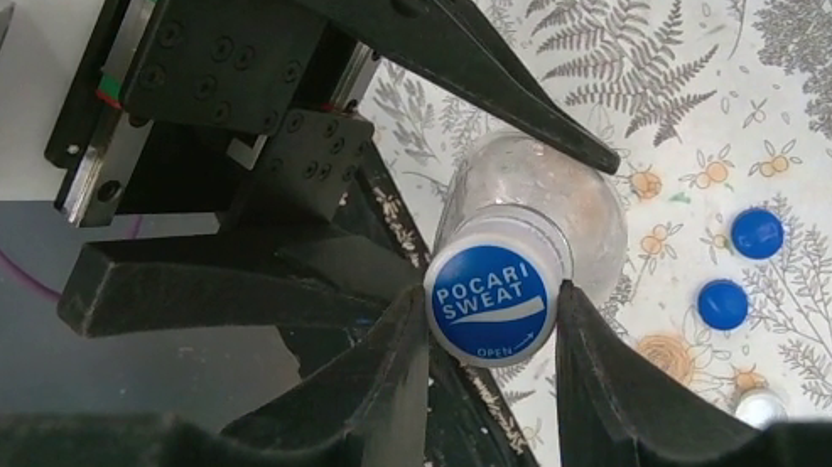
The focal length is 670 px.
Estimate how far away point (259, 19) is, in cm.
15.8
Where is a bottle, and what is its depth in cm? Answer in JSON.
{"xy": [530, 223], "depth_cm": 15.3}
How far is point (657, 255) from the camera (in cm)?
42.4
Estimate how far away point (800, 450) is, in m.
0.034
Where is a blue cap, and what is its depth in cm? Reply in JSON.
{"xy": [756, 228], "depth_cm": 39.5}
